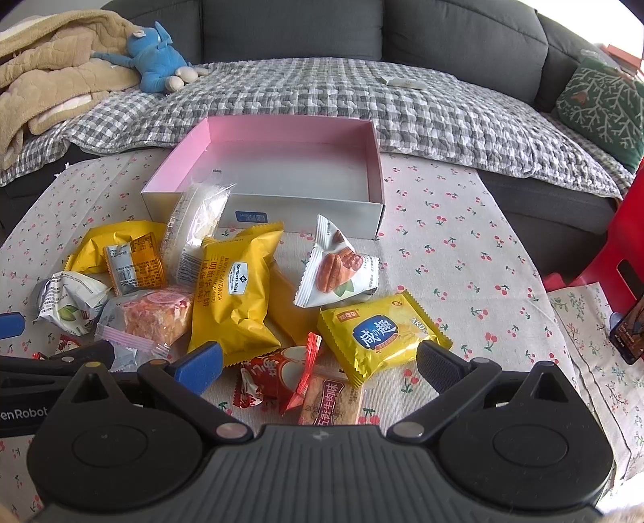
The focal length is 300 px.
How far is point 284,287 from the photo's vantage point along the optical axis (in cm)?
23.1

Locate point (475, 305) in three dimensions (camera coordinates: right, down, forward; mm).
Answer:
(142, 29, 246)

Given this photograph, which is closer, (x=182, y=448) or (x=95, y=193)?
(x=182, y=448)

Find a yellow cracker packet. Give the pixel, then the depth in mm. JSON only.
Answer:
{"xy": [380, 331], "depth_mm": 195}

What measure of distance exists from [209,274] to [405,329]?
5.58 inches

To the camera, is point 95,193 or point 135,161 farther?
point 135,161

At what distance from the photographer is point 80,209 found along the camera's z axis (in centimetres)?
33.3

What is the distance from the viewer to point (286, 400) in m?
0.159

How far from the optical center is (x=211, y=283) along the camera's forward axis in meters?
0.196

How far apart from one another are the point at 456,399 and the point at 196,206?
241 millimetres

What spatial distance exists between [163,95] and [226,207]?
0.602 m

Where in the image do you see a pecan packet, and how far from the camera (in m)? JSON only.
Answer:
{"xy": [336, 269], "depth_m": 0.204}

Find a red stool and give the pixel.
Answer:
[620, 250]

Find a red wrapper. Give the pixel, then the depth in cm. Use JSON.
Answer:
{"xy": [278, 371], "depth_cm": 16.2}

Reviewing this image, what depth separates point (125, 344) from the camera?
0.146 meters

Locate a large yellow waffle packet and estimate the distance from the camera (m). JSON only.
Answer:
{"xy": [238, 297], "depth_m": 0.195}

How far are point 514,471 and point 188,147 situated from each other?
1.430ft

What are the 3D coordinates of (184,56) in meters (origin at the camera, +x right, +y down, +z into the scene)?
(-0.433, -0.698, 0.701)

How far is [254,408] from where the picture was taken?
0.602 feet

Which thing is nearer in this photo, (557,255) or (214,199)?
(214,199)

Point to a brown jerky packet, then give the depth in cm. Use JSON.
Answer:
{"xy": [328, 402], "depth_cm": 16.9}

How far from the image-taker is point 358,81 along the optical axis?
1.568 ft

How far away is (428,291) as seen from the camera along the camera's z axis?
256 mm
